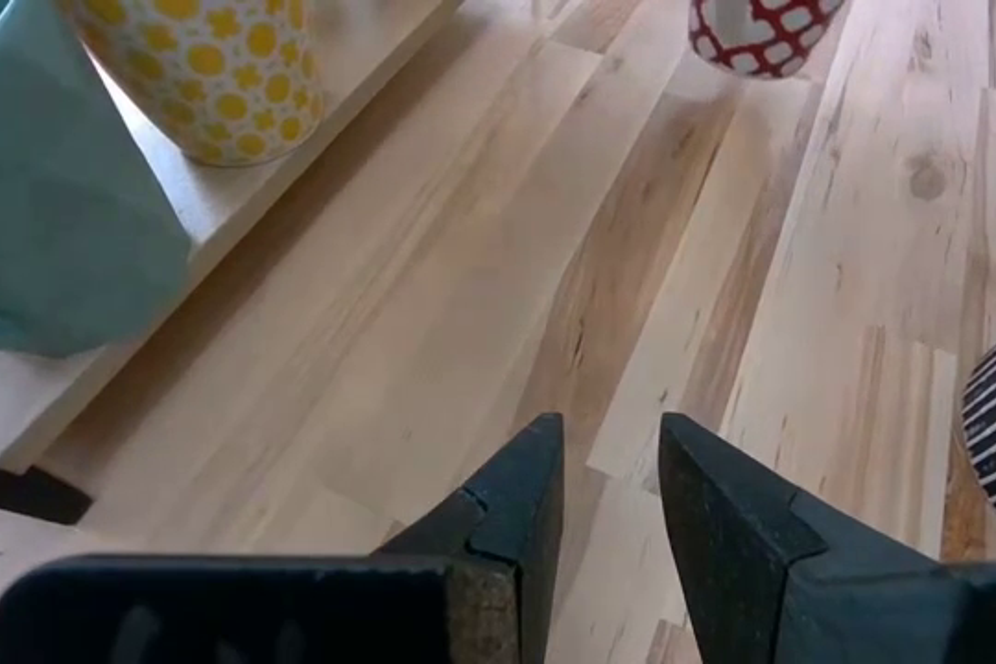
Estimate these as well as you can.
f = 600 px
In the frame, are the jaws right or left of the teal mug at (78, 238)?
right
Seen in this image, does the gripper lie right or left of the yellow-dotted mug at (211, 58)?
right
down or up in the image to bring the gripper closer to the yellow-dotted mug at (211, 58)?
up
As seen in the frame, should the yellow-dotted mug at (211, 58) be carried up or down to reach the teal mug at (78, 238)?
down
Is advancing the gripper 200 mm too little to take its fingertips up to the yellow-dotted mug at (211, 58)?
No.
